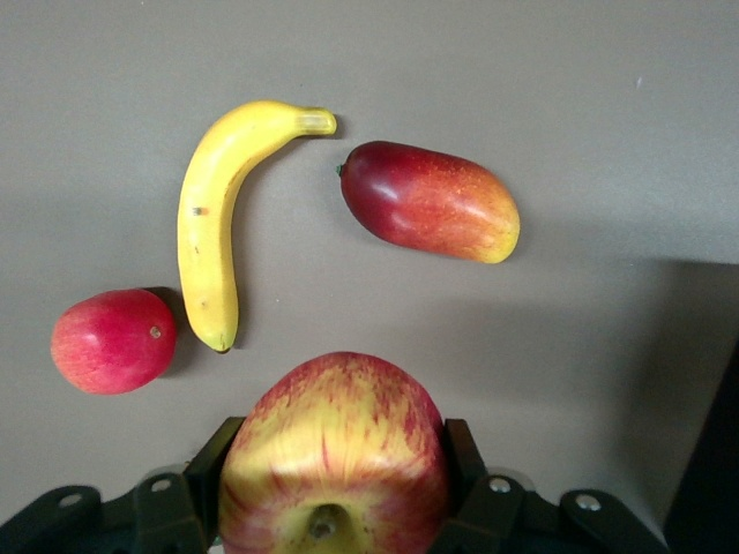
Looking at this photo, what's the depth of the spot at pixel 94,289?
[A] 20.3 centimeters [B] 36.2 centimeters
[B] 36.2 centimeters
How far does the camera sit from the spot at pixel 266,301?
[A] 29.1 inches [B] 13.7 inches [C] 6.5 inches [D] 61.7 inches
[B] 13.7 inches
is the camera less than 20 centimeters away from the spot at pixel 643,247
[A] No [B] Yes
[A] No
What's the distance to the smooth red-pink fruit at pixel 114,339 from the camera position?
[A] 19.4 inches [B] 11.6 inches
[B] 11.6 inches
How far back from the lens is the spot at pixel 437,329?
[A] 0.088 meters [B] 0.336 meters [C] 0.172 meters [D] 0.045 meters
[B] 0.336 meters
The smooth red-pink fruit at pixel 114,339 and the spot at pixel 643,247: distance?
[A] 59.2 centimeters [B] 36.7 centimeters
[B] 36.7 centimeters
